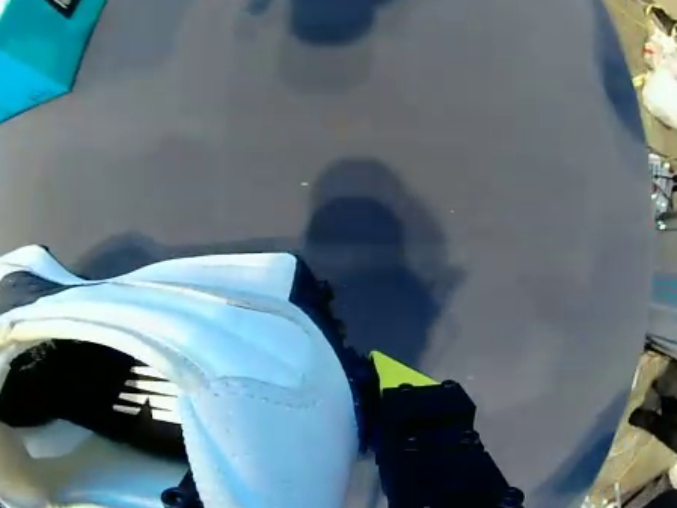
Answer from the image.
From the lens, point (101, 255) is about 23 centimetres away.
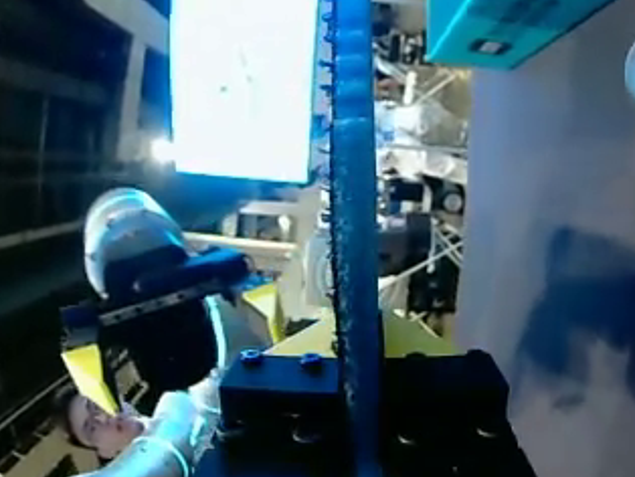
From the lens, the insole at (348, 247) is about 6 centimetres away.
